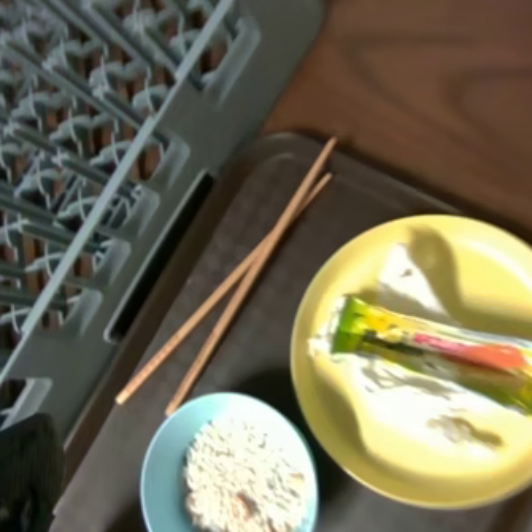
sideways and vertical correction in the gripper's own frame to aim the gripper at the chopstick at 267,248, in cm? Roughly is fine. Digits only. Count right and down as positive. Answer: -3, 7
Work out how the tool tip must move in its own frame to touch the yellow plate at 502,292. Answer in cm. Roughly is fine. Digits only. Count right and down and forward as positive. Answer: 12, 8, 23
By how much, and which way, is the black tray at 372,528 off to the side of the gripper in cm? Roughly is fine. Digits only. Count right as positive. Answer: 4
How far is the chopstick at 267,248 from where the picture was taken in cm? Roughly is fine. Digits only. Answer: 37
